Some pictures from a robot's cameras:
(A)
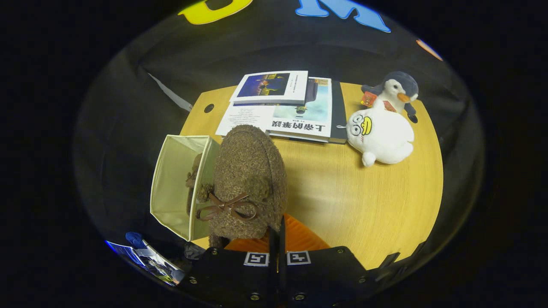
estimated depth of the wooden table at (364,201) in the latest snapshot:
31.6 cm
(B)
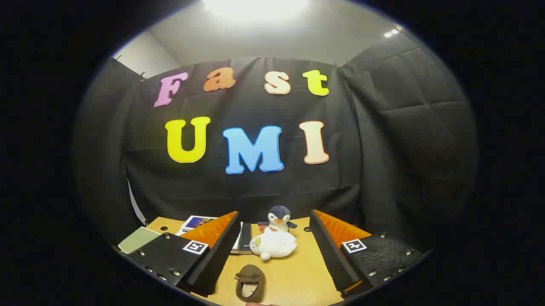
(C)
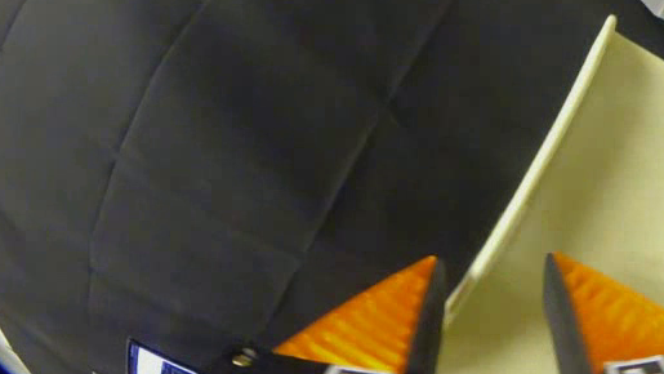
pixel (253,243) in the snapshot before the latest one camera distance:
47.0 cm
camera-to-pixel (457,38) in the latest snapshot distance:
62.0 cm
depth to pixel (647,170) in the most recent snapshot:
14.4 cm
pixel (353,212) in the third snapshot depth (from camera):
70.1 cm
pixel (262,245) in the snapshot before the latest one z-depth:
44.0 cm
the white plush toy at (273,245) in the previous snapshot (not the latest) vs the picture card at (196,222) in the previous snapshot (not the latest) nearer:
the white plush toy
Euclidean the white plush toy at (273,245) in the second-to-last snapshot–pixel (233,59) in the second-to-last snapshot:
140.5 cm
